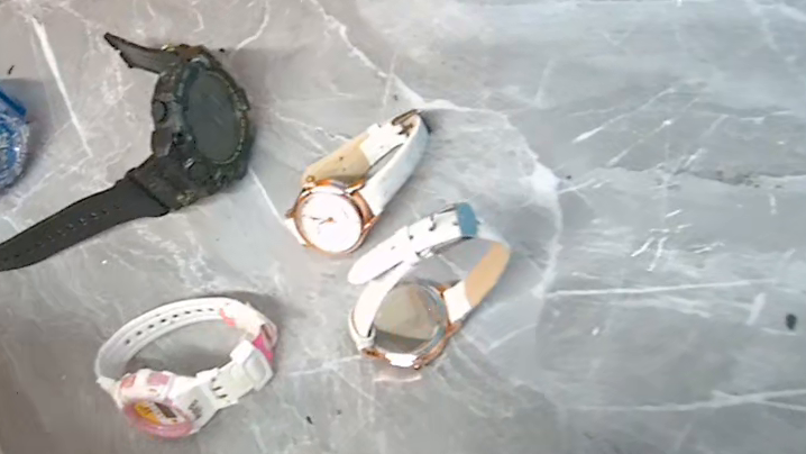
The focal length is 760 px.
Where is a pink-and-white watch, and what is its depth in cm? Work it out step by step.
Location: (167, 403)
Edges: (118, 406), (259, 311)
Span in the image = √((259 − 118)² + (406 − 311)²) = 170 px
Physical span ≈ 6.1 cm
Depth = focal length × physical span / span in the image = 760 × 6.1 / 170 = 27.3 cm
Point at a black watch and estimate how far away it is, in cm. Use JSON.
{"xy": [198, 103], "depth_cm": 31.5}
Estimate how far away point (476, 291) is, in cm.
25.8
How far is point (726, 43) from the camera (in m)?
0.290
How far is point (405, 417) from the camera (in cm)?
26.5
